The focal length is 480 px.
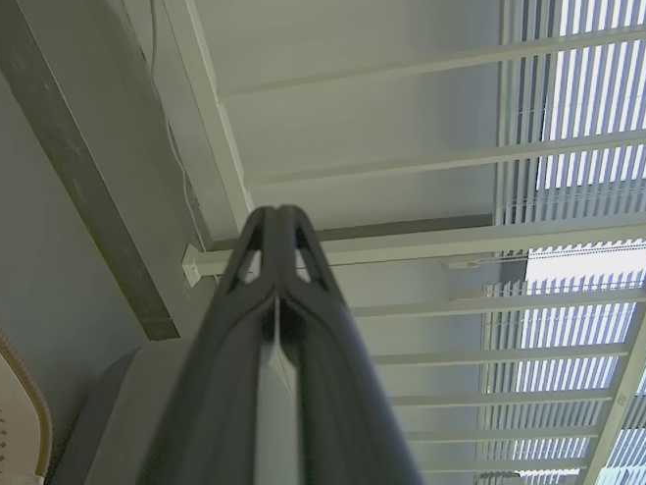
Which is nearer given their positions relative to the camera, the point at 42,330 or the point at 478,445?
the point at 42,330

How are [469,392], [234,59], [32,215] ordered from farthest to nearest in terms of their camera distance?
[469,392] → [234,59] → [32,215]

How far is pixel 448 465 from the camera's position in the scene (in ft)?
4.788

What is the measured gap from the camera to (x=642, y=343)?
1.110m

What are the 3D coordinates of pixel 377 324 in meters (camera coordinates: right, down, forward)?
(0.127, 0.193, 1.203)

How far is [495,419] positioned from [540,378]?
18.1 centimetres

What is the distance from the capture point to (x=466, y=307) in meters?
1.121

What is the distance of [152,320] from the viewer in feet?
3.057

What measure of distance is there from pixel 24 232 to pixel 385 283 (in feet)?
2.763

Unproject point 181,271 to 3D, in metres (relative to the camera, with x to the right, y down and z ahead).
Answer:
(-0.299, 0.061, 1.000)

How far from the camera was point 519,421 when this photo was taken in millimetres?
1376

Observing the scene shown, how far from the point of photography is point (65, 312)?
2.314 feet

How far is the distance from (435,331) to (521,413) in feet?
1.179

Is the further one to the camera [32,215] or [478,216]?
[478,216]

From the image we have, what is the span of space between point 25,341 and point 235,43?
0.644m

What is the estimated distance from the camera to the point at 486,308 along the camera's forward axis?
1128 mm

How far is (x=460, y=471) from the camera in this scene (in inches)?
57.56

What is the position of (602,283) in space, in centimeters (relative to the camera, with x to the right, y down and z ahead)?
(60.0, 8.5, 112.6)

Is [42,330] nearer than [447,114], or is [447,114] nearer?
[42,330]

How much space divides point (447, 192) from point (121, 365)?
75.3 cm

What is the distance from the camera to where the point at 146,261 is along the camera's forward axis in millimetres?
841

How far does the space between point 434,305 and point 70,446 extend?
2.544 ft

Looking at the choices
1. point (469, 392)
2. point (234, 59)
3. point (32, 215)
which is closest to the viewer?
point (32, 215)
